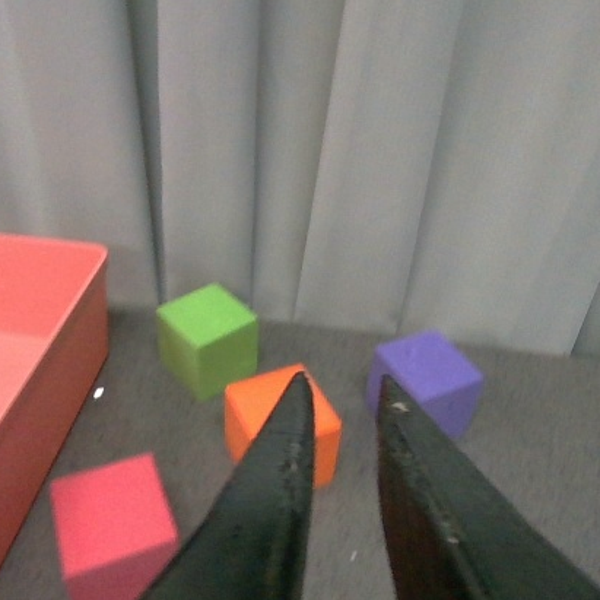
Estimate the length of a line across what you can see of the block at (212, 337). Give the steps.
Physical span ≈ 9.1 cm
Endpoints: (163, 362), (256, 316)
Apparent span = √((256 - 163)² + (362 - 316)²) = 104 px
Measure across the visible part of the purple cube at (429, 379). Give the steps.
Physical span ≈ 8.4 cm
Endpoints: (373, 362), (479, 395)
Apparent span = √((479 - 373)² + (395 - 362)²) = 111 px
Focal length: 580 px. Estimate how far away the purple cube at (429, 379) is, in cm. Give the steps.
Depth = focal length × physical span / apparent span = 580 × 8.4 / 111 = 43.9 cm
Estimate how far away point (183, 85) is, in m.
0.428
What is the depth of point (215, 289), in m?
0.507
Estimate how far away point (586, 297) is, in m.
0.531
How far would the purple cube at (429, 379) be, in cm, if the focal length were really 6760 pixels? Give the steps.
Depth = focal length × physical span / apparent span = 6760 × 8.4 / 111 = 511.6 cm
